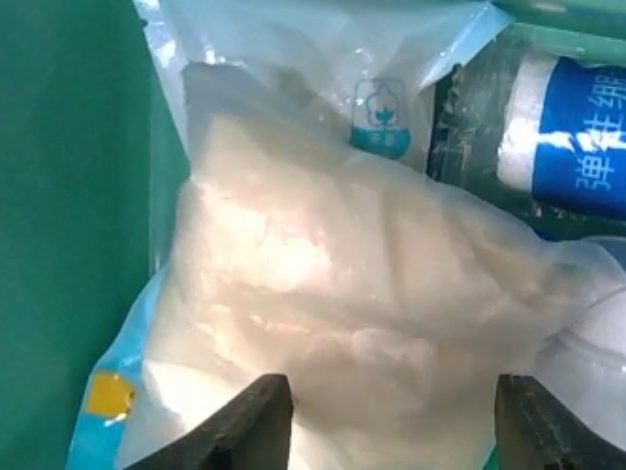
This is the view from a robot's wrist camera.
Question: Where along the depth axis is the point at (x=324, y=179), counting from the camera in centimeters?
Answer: Roughly 14 centimetres from the viewpoint.

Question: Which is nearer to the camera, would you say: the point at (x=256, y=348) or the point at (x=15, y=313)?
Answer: It's the point at (x=256, y=348).

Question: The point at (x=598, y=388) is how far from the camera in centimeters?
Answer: About 14 centimetres.

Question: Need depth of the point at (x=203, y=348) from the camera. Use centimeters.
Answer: Roughly 16 centimetres from the viewpoint.

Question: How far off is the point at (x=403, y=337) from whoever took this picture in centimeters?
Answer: Roughly 15 centimetres.

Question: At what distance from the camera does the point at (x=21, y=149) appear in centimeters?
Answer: 17 centimetres or so.

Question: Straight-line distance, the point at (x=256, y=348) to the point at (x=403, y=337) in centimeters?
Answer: About 3 centimetres apart.

